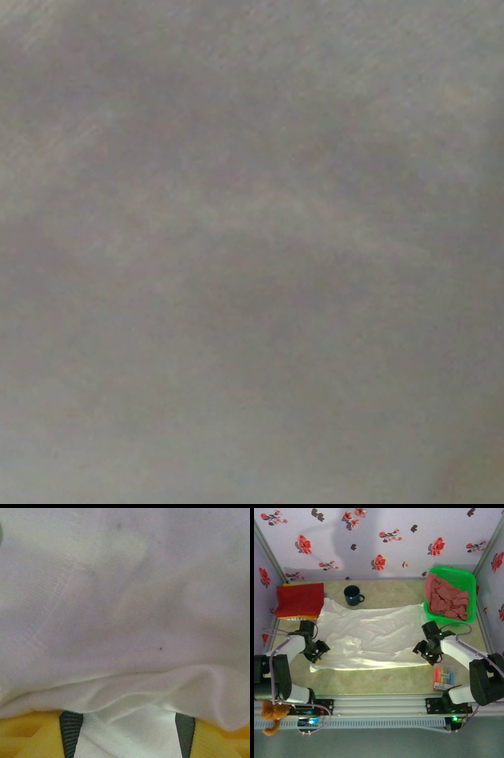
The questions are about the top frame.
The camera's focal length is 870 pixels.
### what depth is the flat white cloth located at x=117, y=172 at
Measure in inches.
Approximately 3.5 in

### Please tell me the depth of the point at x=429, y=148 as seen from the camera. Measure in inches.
Approximately 3.4 in

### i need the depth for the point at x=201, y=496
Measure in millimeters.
Approximately 105 mm

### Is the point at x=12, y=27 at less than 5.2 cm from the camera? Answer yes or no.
No

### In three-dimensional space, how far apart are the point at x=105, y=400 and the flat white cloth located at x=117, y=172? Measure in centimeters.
Approximately 2.8 cm

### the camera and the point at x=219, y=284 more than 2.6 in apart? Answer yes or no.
Yes

